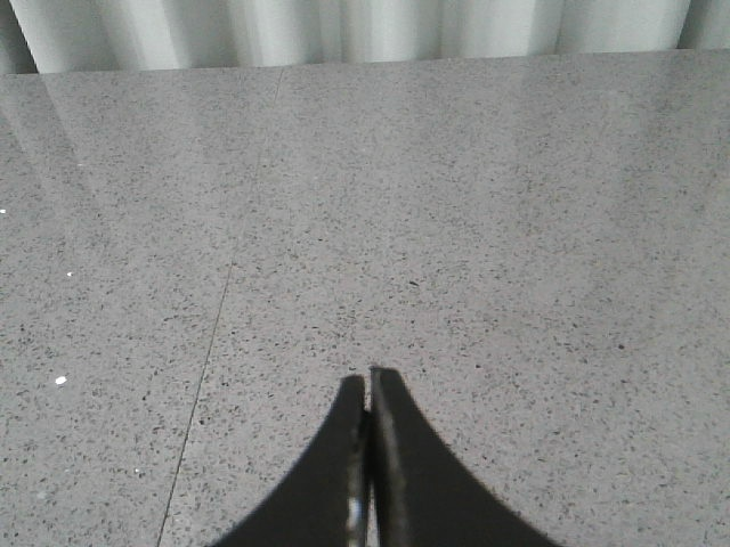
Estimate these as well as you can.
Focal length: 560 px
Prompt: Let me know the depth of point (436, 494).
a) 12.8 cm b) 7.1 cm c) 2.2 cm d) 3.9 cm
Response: b) 7.1 cm

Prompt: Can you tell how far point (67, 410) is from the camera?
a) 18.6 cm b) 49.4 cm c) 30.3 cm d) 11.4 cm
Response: c) 30.3 cm

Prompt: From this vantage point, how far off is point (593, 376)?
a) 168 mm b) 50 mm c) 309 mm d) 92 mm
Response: c) 309 mm

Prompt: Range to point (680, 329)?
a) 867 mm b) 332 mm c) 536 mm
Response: b) 332 mm

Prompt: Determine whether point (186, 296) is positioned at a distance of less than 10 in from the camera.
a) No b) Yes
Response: a) No

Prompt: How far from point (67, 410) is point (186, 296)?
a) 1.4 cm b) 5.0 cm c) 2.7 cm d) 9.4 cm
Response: d) 9.4 cm

